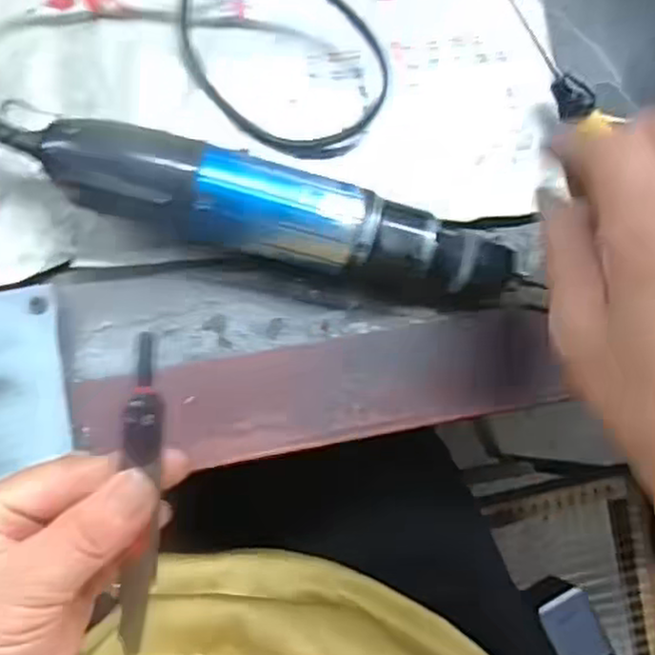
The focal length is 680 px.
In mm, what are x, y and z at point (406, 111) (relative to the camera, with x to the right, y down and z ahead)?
(34, -100, 358)

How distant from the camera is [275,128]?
1.118 feet

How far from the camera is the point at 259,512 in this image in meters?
0.491

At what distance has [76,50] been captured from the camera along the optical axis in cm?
32.5

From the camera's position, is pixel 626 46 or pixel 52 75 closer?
pixel 52 75

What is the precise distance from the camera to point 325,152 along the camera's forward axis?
1.135 feet

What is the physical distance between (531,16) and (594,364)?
0.199 metres

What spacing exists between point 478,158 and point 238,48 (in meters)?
0.126

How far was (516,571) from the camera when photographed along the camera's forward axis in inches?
39.82

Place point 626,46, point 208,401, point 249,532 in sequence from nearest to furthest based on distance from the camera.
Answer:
1. point 208,401
2. point 626,46
3. point 249,532

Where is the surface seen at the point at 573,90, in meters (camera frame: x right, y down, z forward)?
(0.108, -0.103, 0.351)

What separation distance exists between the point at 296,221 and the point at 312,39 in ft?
0.336

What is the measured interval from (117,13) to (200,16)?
3.9 cm

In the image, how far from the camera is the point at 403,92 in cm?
35.9

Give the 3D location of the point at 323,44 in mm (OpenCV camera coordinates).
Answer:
(-6, -130, 350)

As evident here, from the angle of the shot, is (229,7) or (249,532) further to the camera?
(249,532)

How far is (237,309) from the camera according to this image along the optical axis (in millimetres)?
325

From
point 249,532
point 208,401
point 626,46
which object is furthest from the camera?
point 249,532

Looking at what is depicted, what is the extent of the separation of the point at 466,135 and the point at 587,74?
0.066m

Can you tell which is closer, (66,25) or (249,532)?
(66,25)

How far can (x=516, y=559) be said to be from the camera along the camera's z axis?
1015mm

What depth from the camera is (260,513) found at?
1.610 ft

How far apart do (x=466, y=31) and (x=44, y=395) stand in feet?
0.872
